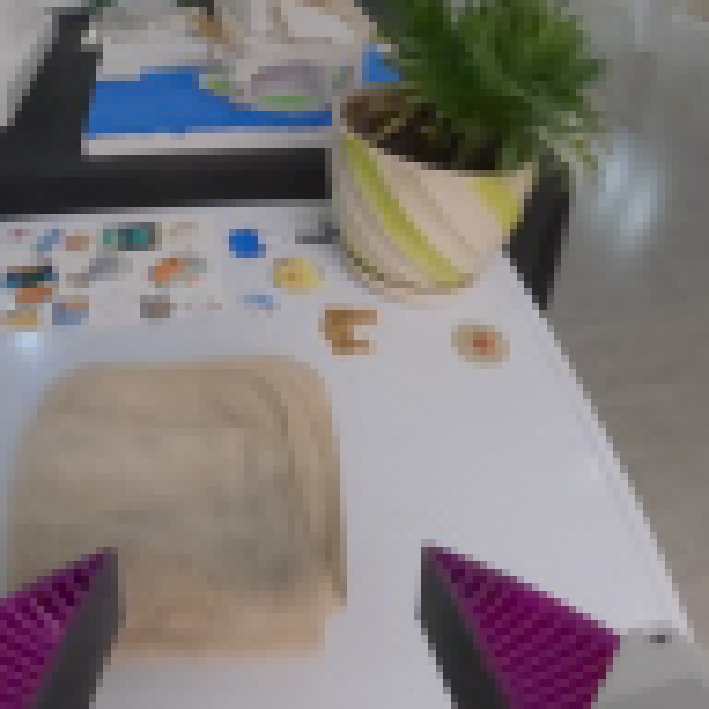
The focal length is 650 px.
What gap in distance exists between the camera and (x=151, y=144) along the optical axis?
73.2 cm

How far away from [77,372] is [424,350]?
10.97 inches

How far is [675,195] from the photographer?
2694 millimetres

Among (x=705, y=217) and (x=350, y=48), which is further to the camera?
(x=705, y=217)

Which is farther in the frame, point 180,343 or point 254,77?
point 254,77

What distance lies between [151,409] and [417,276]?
0.800ft

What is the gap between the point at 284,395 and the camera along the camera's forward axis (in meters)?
0.445

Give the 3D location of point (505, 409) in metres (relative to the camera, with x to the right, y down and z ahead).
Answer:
(0.121, 0.044, 0.503)

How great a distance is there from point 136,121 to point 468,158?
0.454 metres

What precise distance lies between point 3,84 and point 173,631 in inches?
31.71

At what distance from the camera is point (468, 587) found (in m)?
0.135

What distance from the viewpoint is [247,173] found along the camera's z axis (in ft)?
2.442

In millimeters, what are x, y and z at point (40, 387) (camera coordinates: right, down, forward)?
(-237, 28, 452)

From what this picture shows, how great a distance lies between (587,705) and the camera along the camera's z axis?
89 millimetres

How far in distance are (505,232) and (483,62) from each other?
0.155 metres

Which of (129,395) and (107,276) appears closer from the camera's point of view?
(129,395)

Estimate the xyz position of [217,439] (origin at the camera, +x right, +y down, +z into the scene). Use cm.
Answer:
(-8.9, 5.7, 42.0)

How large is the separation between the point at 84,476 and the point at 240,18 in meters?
1.013

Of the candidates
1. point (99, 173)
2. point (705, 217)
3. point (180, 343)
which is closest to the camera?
point (180, 343)

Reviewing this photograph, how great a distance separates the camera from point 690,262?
7.566 ft

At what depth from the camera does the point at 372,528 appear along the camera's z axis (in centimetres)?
41.6

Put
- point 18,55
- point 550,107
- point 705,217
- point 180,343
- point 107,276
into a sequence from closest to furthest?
point 550,107 < point 180,343 < point 107,276 < point 18,55 < point 705,217

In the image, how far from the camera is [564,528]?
0.433m
